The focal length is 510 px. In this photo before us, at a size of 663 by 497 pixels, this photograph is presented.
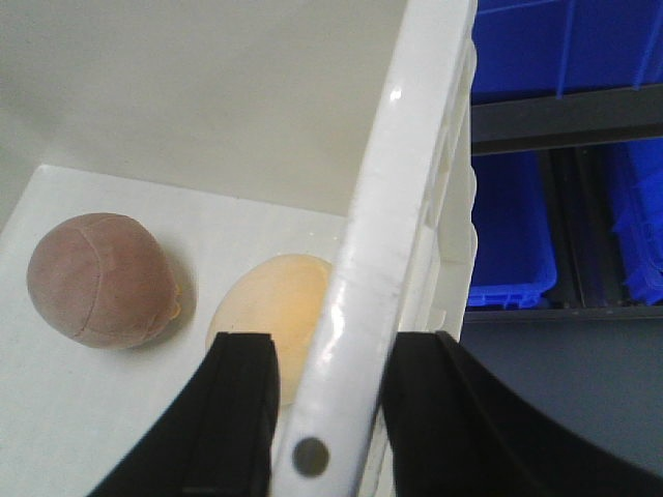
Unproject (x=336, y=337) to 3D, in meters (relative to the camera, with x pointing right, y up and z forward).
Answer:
(0.001, -0.020, 0.098)

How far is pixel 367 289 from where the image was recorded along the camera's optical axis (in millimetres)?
100

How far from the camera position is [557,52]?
1.283ft

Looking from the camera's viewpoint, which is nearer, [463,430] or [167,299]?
[463,430]

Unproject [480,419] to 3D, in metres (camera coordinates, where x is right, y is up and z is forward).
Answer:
(0.022, -0.028, 0.079)

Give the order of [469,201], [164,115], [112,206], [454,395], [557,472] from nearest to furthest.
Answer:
1. [557,472]
2. [454,395]
3. [469,201]
4. [164,115]
5. [112,206]

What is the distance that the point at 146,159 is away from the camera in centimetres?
35.4

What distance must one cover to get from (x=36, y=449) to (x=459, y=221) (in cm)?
31.0

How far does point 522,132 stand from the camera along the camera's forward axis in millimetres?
468

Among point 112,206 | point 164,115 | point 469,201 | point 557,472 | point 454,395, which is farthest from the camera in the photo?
point 112,206

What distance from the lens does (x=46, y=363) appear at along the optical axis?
0.359m

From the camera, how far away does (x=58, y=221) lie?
0.404 metres

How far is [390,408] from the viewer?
9.9 cm

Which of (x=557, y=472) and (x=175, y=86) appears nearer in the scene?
(x=557, y=472)

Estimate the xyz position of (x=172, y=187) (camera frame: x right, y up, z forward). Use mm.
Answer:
(-116, 32, 378)

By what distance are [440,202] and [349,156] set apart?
13.5 centimetres

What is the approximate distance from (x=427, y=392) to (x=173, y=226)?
0.309 meters

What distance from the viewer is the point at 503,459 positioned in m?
0.069

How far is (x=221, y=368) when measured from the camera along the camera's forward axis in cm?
9.5

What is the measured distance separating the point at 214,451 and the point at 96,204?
1.195ft

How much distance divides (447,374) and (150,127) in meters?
0.270

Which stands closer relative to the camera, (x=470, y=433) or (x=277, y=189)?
(x=470, y=433)
